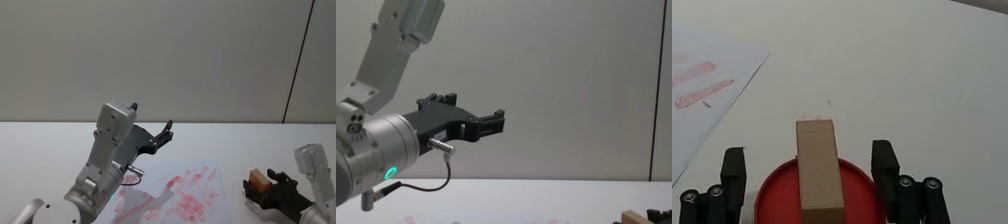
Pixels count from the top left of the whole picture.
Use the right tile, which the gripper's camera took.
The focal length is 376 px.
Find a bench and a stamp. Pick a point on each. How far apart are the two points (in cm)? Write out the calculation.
Bench: pixel (933, 71), depth ≈ 27.1 cm
Stamp: pixel (818, 190), depth ≈ 14.4 cm
Offset across the image ≈ 9.8 cm
Depth offset = 27.1 - 14.4 = 12.7 cm
Straight-line distance = √(offset across the image² + depth offset²) = √(9.8² + 12.7²) = 16.0 cm
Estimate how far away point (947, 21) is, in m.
0.313
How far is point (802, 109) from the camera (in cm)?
24.3
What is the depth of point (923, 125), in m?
0.237
